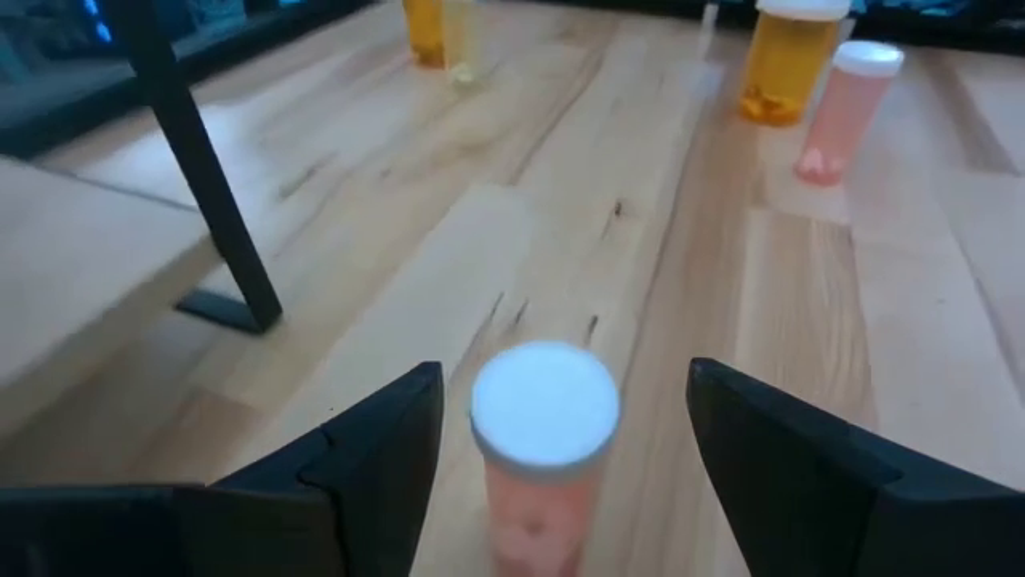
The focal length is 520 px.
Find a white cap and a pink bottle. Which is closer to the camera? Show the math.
White cap: pixel (546, 393), depth ≈ 9.1 cm
Pink bottle: pixel (867, 61), depth ≈ 22.2 cm
Comparison: 9.1 < 22.2
Closer to the camera: white cap
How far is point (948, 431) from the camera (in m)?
0.156
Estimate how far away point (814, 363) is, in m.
0.176
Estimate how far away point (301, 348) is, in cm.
18.0
